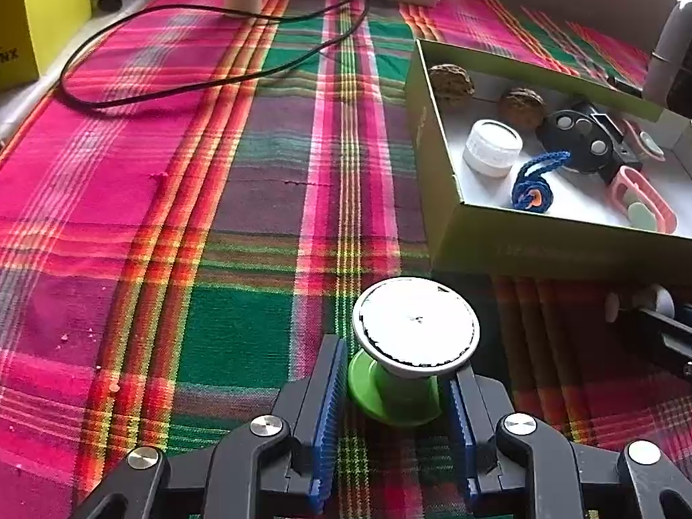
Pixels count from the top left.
If I add a logo on one half, which half makes it overlap the part of the box at (608, 246), right or left? right
If the box at (608, 246) gets towed away from the middle of the image, which side goes first, right or left? right
